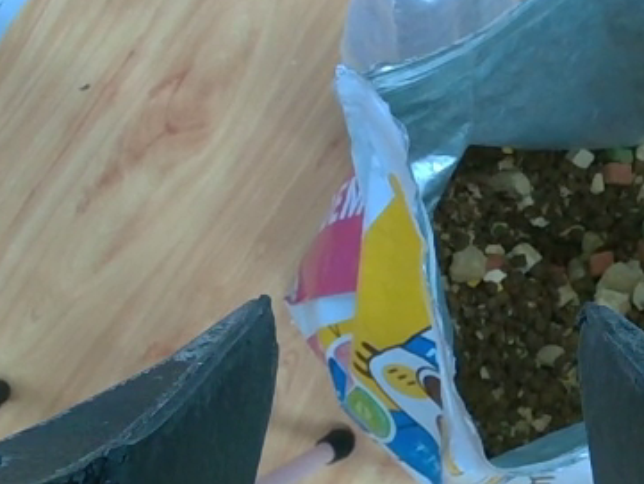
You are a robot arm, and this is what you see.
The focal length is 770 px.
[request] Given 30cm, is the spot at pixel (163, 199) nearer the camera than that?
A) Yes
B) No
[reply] B)
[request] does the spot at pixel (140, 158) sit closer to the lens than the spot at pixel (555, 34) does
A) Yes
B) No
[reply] B)
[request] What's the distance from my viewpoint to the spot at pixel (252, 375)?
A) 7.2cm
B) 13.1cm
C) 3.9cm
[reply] B)
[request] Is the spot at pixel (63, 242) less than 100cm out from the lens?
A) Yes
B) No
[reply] A)
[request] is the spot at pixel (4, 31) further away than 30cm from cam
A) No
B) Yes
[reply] B)
